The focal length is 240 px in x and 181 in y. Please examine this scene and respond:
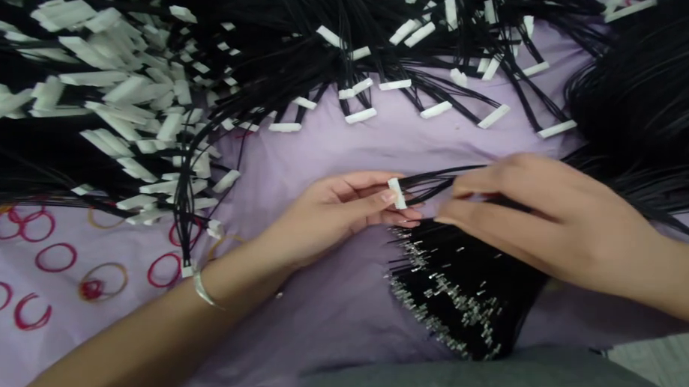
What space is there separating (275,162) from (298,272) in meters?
0.136

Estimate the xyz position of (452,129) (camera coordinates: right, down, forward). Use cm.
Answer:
(10.7, -8.4, 21.3)

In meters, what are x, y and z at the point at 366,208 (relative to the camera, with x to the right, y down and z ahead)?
(0.017, 0.014, 0.178)

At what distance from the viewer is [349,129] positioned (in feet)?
0.767

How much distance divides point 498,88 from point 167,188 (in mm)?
323

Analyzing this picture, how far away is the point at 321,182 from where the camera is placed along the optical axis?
0.623 feet

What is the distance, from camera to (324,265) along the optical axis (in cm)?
22.8

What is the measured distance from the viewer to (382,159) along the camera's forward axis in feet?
0.735

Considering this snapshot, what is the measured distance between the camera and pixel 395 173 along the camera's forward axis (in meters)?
0.191

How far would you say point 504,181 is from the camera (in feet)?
0.334

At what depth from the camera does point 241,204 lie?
9.63 inches

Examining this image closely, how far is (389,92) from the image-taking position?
22.8 centimetres

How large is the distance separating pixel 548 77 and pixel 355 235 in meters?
0.279

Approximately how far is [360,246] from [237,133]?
0.646 feet

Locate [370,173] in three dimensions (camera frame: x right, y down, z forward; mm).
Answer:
(22, -22, 193)

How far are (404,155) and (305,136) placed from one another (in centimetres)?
10.5

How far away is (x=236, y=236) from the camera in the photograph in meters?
0.245

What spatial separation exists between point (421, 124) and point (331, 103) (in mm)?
99
